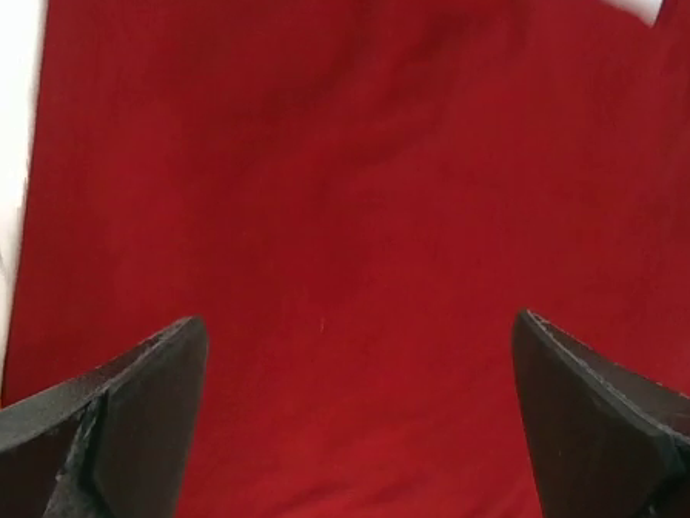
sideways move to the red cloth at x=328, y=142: left: 0.017 meters
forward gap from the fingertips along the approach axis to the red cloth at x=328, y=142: 0.179 meters
